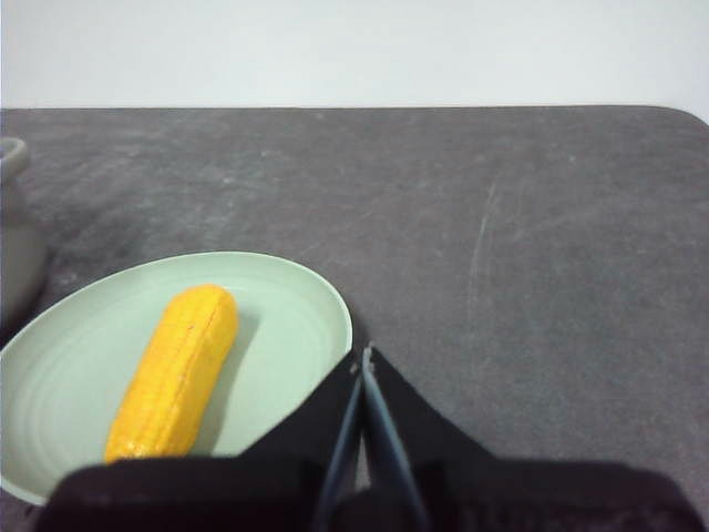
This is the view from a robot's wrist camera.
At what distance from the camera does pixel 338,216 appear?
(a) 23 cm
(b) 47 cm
(b)
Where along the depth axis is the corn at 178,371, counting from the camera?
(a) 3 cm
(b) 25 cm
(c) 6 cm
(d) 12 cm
(b)
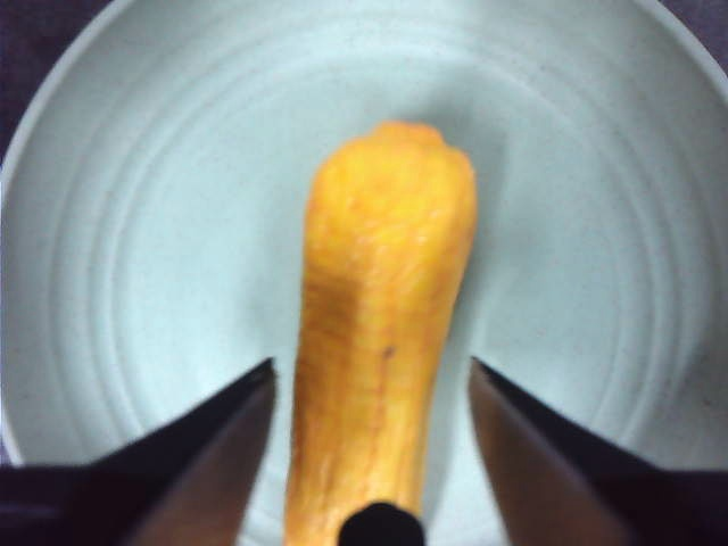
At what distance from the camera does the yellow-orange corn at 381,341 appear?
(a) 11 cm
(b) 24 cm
(a)
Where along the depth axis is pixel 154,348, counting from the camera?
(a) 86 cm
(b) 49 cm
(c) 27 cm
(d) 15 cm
(d)
